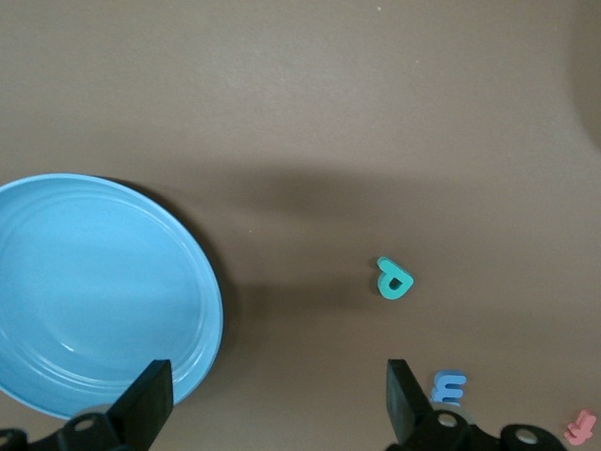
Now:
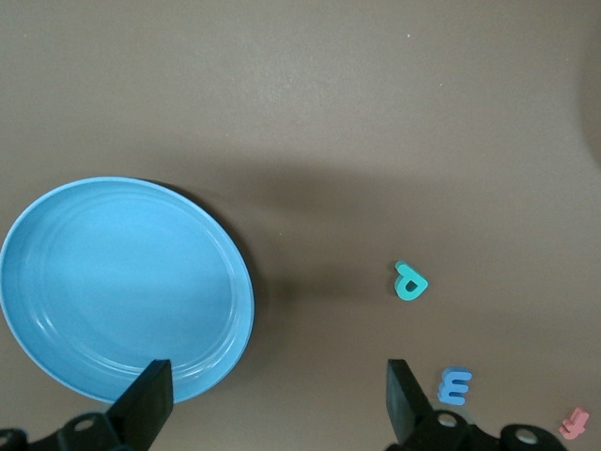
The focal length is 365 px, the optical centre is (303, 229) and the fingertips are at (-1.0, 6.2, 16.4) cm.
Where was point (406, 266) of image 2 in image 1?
[389, 262]
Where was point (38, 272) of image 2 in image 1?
out of view
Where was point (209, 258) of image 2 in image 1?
[175, 262]
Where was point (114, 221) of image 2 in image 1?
[70, 222]
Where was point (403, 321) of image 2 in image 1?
[388, 322]
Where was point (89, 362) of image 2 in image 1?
[46, 373]
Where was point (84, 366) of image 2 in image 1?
[40, 378]
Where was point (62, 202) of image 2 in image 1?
[11, 202]
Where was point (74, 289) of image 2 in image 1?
[30, 296]
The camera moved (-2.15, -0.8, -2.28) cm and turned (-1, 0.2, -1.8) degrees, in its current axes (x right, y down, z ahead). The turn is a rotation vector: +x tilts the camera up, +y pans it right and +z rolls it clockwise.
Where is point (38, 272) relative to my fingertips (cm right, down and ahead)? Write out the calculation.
Match in image 1: out of view, so can't triangulate
Depth by eye ≈ 28.8 cm
Right of the camera ≈ -21.2 cm
Down from the camera ≈ 3.4 cm
Offset = (right, down, depth) - fingertips = (-21.2, 3.4, 28.8) - (-1.0, 6.2, 16.4) = (-20.2, -2.8, 12.4) cm
Is that point where the fingertips would close? no
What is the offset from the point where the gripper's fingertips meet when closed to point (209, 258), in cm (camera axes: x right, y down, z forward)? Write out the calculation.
Match in image 1: (175, 262)
Lens distortion: small
Corrected for the turn = (175, 262) rotated by (1, -0.2, 1.8) degrees = (173, 252)
Parallax in x = 173 - 209 = -36 px
Pixels from centre = 173 - 303 = -130 px
Depth = (focal length · move right - pixels from centre · move ahead) / parallax = (365 · (-2.15) - (-130) · (-2.28)) / (-36) = (-784.75 - 296.4) / (-36) = -1081.15 / (-36) = 30.0 cm
Right of the camera = (x - centre x) · depth / focal length = (209 - 303) · 30.0 / 365 = -7.7 cm
Down from the camera = (y - centre y) · depth / focal length = (258 - 229) · 30.0 / 365 = 2.4 cm
Offset = (right, down, depth) - fingertips = (-7.7, 2.4, 30.0) - (-1.0, 6.2, 16.4) = (-6.7, -3.8, 13.6) cm
Is that point where the fingertips would close? no
